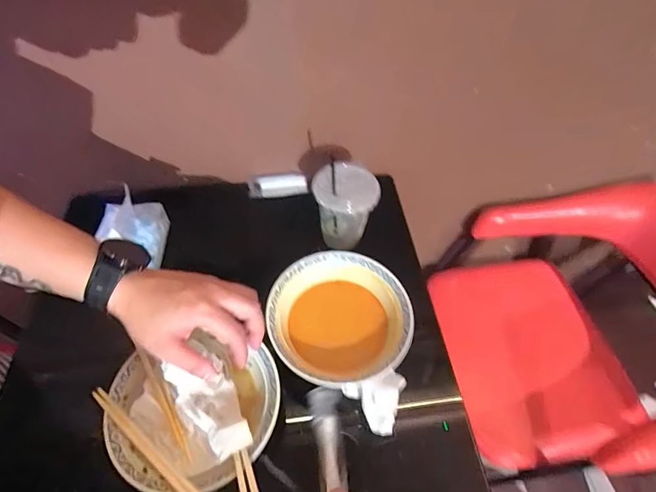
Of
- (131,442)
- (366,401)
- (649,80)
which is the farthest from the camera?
(649,80)

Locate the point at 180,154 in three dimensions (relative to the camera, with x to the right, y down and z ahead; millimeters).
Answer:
(-263, -162, 696)

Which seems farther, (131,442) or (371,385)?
(371,385)

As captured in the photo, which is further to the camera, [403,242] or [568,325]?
[568,325]

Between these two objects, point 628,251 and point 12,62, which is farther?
point 628,251

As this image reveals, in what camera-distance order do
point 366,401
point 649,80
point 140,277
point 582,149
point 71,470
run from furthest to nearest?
point 582,149 > point 649,80 > point 71,470 > point 366,401 > point 140,277

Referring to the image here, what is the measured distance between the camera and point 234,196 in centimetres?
72.0

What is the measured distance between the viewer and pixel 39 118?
65.6 centimetres

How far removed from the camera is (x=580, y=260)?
1.142 metres

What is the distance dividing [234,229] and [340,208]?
0.251 m

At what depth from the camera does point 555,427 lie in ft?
2.673

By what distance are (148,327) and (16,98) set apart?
0.539 m

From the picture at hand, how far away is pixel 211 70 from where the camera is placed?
55.4cm

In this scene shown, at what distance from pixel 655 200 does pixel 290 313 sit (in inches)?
31.73

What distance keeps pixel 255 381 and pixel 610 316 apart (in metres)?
1.448

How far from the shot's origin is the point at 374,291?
0.556m

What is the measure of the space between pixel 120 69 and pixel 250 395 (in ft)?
1.604

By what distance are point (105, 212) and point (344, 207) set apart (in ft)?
1.243

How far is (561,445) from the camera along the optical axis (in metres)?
0.796

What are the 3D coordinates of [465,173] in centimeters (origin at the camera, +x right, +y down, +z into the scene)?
(30.3, -16.0, 85.8)

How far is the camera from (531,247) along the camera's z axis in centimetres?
107.2

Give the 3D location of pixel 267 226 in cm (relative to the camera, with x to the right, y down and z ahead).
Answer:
(-10.9, -3.5, 71.0)

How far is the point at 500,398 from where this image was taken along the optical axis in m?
0.862
